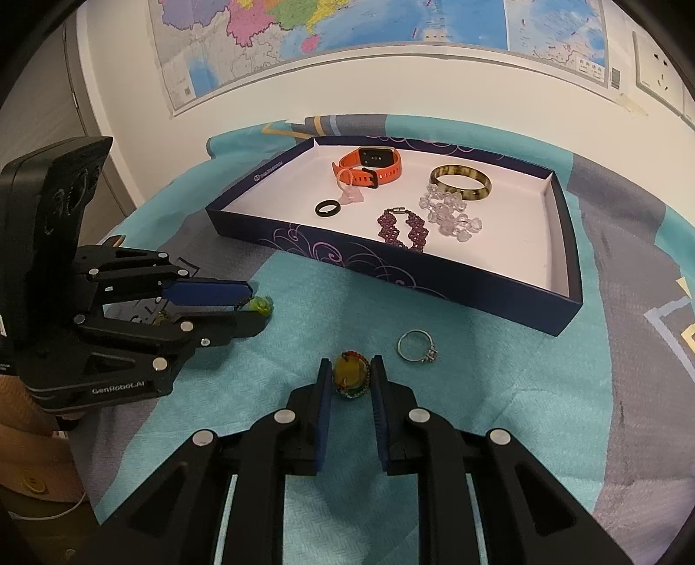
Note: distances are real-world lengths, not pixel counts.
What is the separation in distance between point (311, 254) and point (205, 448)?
146 mm

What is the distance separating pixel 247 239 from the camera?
0.215 m

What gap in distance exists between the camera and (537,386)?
106 mm

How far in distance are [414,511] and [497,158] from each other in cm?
29.5

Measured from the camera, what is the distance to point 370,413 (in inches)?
4.56

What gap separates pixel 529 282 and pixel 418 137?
0.826 ft

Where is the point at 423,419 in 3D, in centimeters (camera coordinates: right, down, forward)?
(2.3, 3.7, 7.6)

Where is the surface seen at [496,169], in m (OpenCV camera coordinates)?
(0.153, -0.136, 0.222)

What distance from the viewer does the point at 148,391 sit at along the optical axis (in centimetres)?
8.3

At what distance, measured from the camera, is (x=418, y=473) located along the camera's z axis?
2.61 inches

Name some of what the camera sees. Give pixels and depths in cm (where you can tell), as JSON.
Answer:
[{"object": "dark blue tray", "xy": [478, 287], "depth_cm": 12.9}, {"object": "yellow-stone beaded ring", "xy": [351, 378]}, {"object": "silver ring", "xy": [417, 346]}, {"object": "dark red bracelet", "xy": [402, 228]}]

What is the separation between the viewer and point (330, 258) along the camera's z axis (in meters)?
0.176

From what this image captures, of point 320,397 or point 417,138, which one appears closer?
point 320,397

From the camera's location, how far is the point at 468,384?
116 mm

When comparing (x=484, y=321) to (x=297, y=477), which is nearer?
(x=297, y=477)

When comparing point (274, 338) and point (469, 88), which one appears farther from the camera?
point (469, 88)

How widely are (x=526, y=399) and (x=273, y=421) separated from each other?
115mm

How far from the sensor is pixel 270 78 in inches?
12.89
